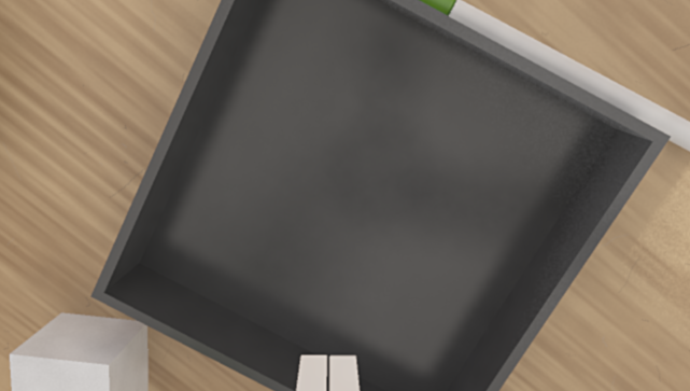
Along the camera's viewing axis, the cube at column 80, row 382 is 254mm out.
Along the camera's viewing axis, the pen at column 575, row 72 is 246mm out.
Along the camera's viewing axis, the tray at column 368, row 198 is 269mm out.
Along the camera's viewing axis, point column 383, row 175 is 267mm out.
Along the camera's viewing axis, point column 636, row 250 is 269mm out.
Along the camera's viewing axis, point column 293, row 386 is 254mm out.
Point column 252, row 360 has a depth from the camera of 257mm.
